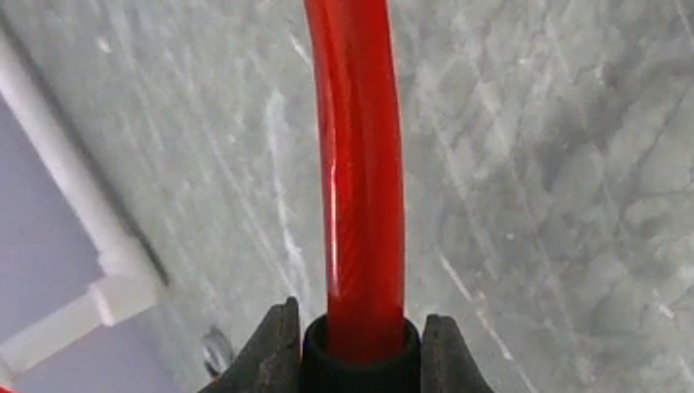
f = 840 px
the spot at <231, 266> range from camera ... 497 millimeters
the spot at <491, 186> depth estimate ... 267 millimeters
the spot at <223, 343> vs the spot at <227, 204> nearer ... the spot at <227, 204>
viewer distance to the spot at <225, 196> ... 455 millimeters
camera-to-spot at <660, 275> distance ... 224 millimeters
